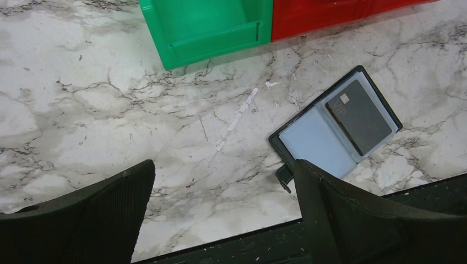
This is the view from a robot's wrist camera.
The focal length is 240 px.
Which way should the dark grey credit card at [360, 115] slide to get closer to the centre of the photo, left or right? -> Left.
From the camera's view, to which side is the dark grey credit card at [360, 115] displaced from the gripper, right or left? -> Right.
